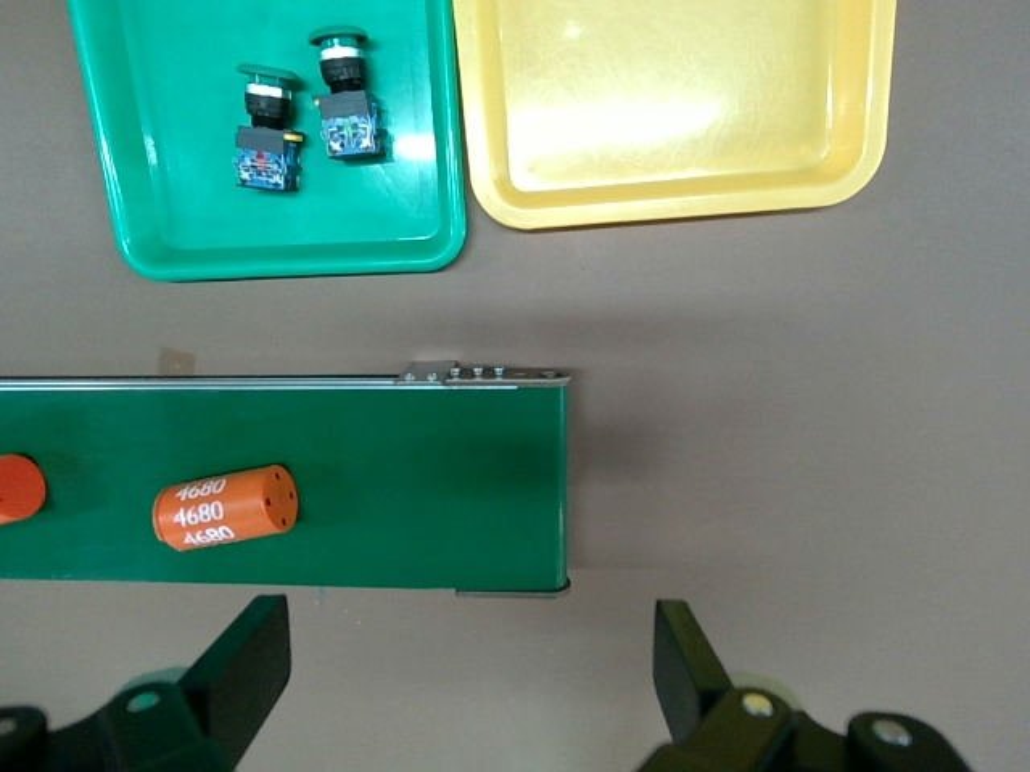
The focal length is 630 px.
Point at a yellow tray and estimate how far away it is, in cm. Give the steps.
Pixel: (613, 111)
Opposite edges: (465, 114), (885, 114)
Apparent size = 885 − 465 = 420 px
True size ≈ 26.4 cm
Depth = focal length × true size / apparent size = 630 × 26.4 / 420 = 39.6 cm
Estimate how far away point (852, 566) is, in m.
0.495
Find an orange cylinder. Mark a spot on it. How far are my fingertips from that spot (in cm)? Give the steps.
Where the fingertips would meet: pixel (478, 615), depth ≈ 16.4 cm
Orange cylinder: pixel (242, 505), depth ≈ 40.1 cm
Ahead = object depth − fingertip depth = 40.1 − 16.4 = 23.7 cm
Right of the fingertips ≈ -16.9 cm
Down from the fingertips ≈ 1.6 cm
Straight-line distance = √(ahead² + right² + down²) = √(23.7² + (-16.9)² + 1.6²) = 29.2 cm
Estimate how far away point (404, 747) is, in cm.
57.3
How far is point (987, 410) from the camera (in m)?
0.455
